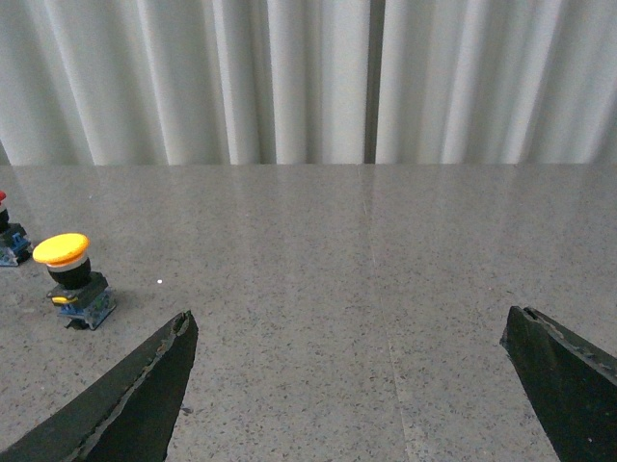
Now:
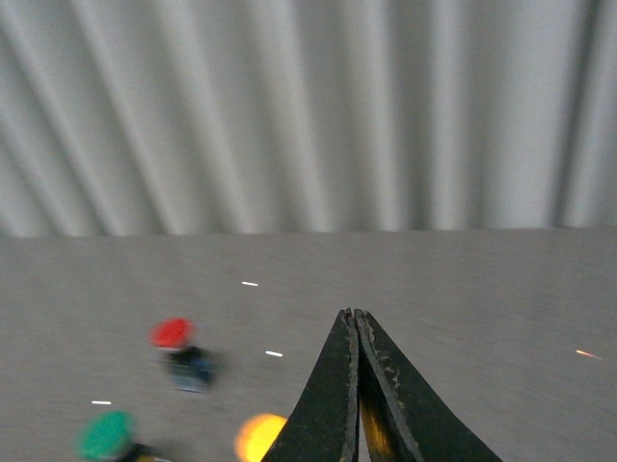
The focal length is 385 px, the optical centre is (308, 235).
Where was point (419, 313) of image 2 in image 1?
[240, 210]
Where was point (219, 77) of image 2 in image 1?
out of view
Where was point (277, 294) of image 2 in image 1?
[115, 203]
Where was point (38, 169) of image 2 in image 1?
out of view
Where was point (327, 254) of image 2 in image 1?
[171, 178]
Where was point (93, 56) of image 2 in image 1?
out of view
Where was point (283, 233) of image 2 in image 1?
[134, 165]
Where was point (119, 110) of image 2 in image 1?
out of view
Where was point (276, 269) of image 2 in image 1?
[119, 188]
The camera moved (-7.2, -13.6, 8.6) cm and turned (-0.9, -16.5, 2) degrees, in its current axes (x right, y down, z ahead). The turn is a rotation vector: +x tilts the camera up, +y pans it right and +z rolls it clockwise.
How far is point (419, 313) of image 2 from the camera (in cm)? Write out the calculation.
In image 1: (240, 210)
Lens distortion: small
Without the rotation = (240, 210) rotated by (0.9, 16.5, -2) degrees = (351, 205)
Shift in y = 205 − 313 = -108 px
Pixels from centre = 205 − 235 = -30 px
Depth = (focal length × move down − pixels from centre × move ahead) / shift = (385 × (-13.6) − (-30) × 8.6) / (-108) = (-5236 − (-258)) / (-108) = -4978 / (-108) = 46.1 cm
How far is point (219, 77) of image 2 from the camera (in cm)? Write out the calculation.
In image 1: out of view, so can't triangulate
Estimated depth ≈ 57.5 cm
